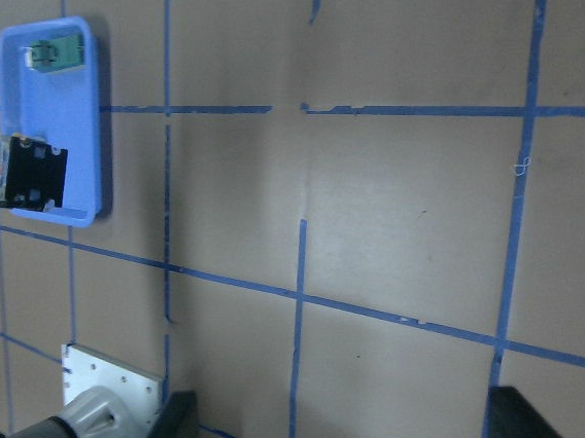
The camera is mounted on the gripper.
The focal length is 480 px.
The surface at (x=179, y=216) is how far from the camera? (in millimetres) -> Roughly 721 millimetres.
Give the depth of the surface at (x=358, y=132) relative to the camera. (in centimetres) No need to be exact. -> It's roughly 56 centimetres from the lens.
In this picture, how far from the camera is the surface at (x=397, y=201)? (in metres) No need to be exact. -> Roughly 0.54 metres.
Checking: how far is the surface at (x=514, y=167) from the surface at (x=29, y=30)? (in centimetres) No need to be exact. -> Close to 80 centimetres.
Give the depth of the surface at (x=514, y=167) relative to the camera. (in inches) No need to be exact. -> Maybe 19 inches.
